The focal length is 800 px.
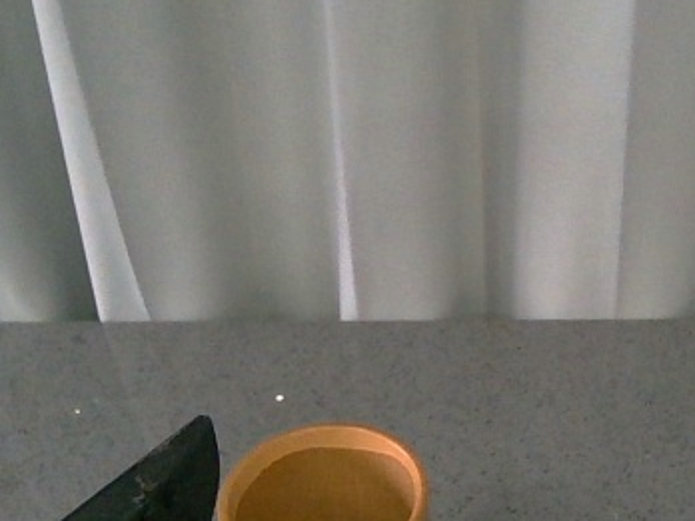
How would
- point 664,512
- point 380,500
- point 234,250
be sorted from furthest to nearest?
point 234,250 > point 664,512 > point 380,500

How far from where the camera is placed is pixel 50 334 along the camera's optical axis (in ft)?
2.20

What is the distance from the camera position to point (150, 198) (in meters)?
0.61

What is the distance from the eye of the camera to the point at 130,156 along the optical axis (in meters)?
0.59

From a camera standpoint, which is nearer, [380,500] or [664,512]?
[380,500]

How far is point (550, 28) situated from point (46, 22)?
0.33 m

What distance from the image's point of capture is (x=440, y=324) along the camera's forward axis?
0.63 meters

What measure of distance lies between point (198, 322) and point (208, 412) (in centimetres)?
11.3

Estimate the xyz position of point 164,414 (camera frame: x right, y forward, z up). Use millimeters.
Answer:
(-124, 570, -106)

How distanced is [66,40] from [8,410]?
0.845ft

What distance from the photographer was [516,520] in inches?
17.77

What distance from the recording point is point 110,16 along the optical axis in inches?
21.40

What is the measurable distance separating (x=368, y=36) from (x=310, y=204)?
159 millimetres

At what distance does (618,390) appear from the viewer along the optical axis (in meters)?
0.54

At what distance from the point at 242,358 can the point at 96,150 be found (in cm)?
18.1

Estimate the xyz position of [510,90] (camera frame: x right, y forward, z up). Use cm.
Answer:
(11.5, 55.2, 12.0)

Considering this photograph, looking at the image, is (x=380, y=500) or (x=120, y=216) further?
(x=120, y=216)

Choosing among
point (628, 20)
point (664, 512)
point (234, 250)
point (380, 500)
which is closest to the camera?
point (380, 500)

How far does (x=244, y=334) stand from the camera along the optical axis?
2.111 ft

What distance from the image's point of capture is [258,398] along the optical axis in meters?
0.57

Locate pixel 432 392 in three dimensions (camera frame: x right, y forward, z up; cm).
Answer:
(6.1, 55.9, -9.3)

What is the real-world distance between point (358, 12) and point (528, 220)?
0.653ft

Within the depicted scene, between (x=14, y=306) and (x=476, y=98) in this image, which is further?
(x=14, y=306)
